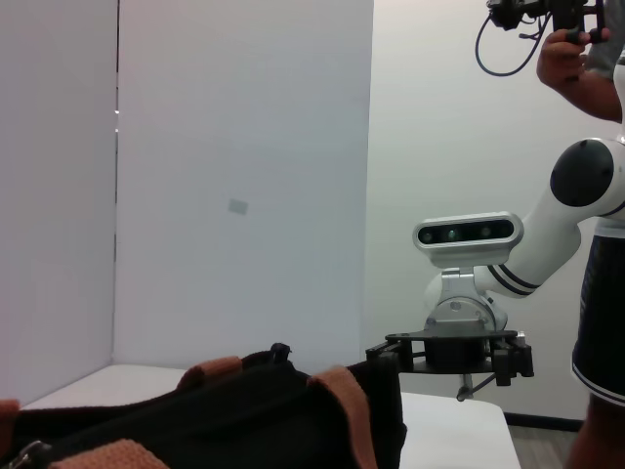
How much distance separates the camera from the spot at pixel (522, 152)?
2.032m

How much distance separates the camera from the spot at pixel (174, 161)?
0.886m

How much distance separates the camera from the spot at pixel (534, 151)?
2.026m

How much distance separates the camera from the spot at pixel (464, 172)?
2.069m

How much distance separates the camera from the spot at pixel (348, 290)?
0.883m

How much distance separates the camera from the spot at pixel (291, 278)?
0.889m

